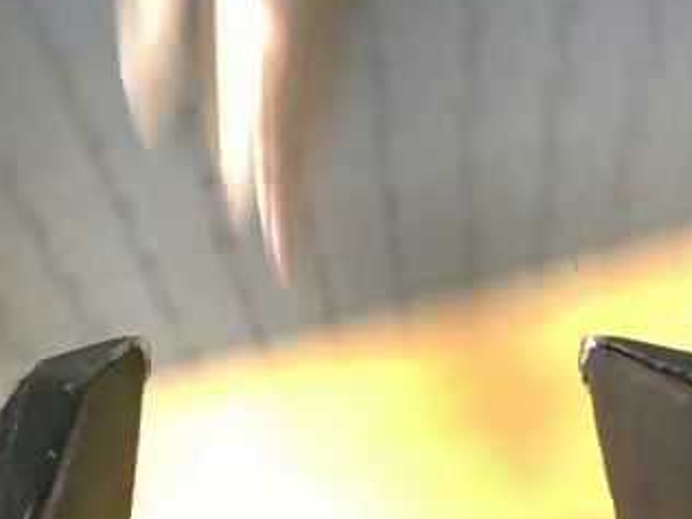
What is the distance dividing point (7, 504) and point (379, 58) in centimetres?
16.8

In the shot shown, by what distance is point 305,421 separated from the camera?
0.823 ft

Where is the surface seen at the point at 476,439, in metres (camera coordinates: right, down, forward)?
(0.035, 0.049, 0.237)

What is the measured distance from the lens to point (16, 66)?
0.195 meters

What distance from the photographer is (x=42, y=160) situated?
0.218 metres

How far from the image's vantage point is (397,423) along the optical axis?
245mm

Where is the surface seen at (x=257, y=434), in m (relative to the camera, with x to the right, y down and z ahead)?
(-0.026, 0.052, 0.251)

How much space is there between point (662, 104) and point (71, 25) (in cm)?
15.9

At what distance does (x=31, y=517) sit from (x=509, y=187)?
0.694 ft

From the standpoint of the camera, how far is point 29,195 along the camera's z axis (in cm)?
22.6

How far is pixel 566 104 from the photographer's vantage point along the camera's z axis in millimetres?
240

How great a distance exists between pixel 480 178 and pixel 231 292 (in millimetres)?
84

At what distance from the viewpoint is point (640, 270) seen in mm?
257

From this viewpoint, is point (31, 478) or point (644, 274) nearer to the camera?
point (31, 478)

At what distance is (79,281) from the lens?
0.255 m

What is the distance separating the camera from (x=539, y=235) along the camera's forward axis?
10.67 inches

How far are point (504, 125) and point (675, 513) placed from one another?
16.8 cm

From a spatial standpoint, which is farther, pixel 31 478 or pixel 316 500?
pixel 316 500

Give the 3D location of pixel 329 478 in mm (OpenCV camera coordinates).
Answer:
(-5, 61, 240)

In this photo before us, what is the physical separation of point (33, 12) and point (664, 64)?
0.160 meters
